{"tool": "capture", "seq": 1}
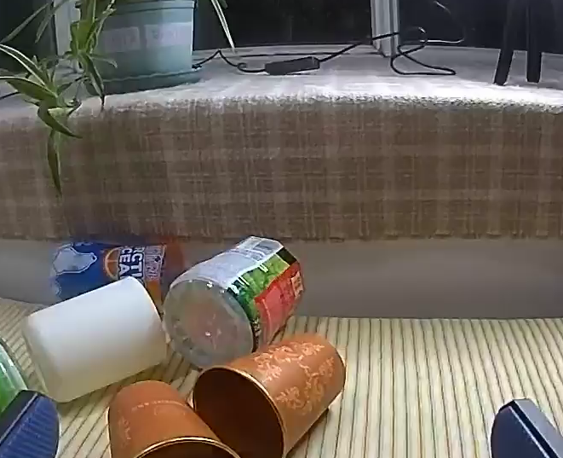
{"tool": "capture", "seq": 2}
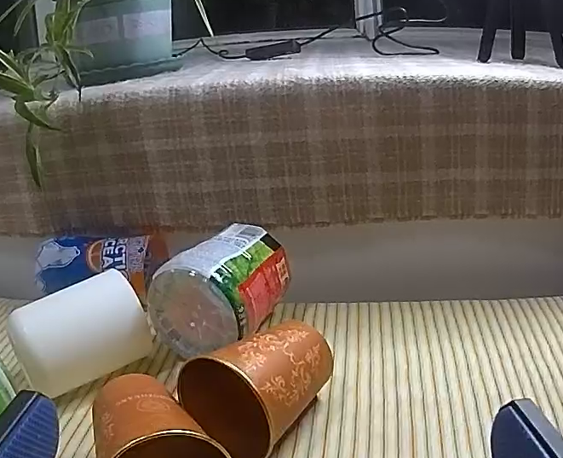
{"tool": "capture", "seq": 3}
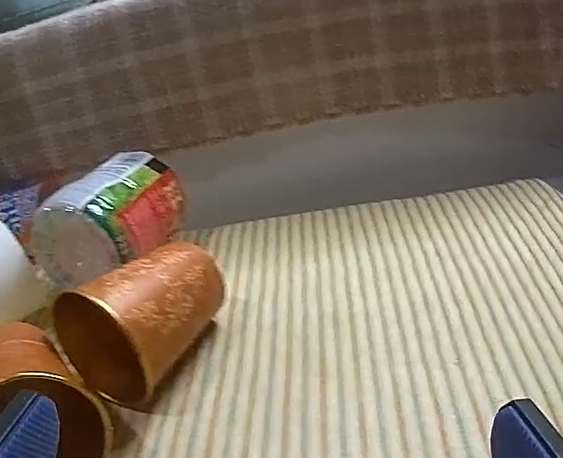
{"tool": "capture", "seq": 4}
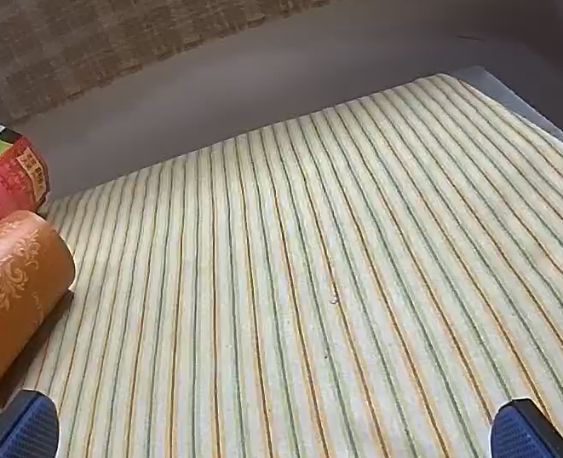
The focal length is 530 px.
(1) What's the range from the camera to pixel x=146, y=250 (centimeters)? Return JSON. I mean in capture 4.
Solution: {"value_cm": 29.1}
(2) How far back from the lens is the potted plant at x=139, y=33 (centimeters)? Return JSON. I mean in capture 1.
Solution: {"value_cm": 55.6}
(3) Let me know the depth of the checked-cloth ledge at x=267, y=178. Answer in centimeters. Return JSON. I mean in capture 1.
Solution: {"value_cm": 46.6}
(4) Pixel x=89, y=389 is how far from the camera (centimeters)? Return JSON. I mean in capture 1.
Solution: {"value_cm": 35.9}
